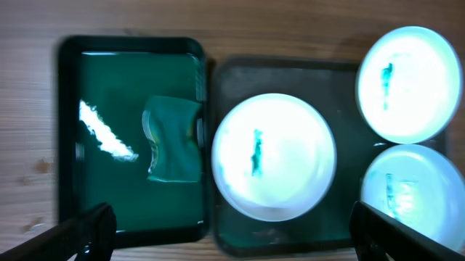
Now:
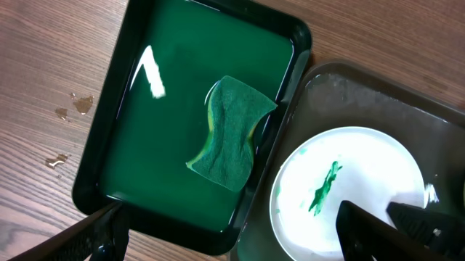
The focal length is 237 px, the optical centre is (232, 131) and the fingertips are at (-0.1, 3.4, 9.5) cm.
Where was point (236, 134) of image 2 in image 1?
[176, 137]
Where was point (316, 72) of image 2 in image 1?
[220, 70]
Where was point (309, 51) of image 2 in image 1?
[204, 58]
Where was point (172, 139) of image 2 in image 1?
[130, 163]
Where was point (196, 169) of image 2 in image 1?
[157, 176]
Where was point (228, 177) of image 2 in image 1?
[185, 173]
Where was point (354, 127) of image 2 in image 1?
[253, 98]
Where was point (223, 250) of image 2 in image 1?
[204, 233]
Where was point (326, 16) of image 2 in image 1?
[211, 29]
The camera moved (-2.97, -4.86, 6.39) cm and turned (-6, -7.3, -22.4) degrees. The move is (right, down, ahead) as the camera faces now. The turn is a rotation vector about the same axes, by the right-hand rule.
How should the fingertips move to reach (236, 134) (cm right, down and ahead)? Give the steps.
Match in image 1: (176, 137)
Lens distortion: small
Corrected for the turn = (176, 137) rotated by (6, 7.3, 22.4) degrees = (213, 97)
Shift in y = 97 - 134 = -37 px
Pixels from centre = 97 - 131 = -34 px
Depth = (focal length * move down - pixels from centre * move ahead) / shift = (237 * (-4.86) - (-34) * 6.39) / (-37) = (-1151.82 - (-217.26)) / (-37) = -934.56 / (-37) = 25.3 cm
Right of the camera = (x - centre x) * depth / focal length = (236 - 232) * 25.3 / 237 = 0.4 cm
Down from the camera = (y - centre y) * depth / focal length = (134 - 131) * 25.3 / 237 = 0.3 cm
Offset = (right, down, depth) - fingertips = (0.4, 0.3, 25.3) - (-0.1, 3.4, 9.5) = (0.5, -3.1, 15.8) cm
Is that point where the fingertips would close? no
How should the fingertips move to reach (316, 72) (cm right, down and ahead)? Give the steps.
Match in image 1: (220, 70)
Lens distortion: small
Corrected for the turn = (220, 70) rotated by (6, 7.3, 22.4) degrees = (280, 49)
Shift in x = 280 - 316 = -36 px
Pixels from centre = 280 - 232 = 48 px
Depth = (focal length * move right - pixels from centre * move ahead) / shift = (237 * (-2.97) - 48 * 6.39) / (-36) = (-703.89 - 306.72) / (-36) = -1010.61 / (-36) = 28.1 cm
Right of the camera = (x - centre x) * depth / focal length = (316 - 232) * 28.1 / 237 = 10.0 cm
Down from the camera = (y - centre y) * depth / focal length = (72 - 131) * 28.1 / 237 = -7.0 cm
Offset = (right, down, depth) - fingertips = (10.0, -7.0, 28.1) - (-0.1, 3.4, 9.5) = (10.1, -10.4, 18.6) cm
Is that point where the fingertips would close? no
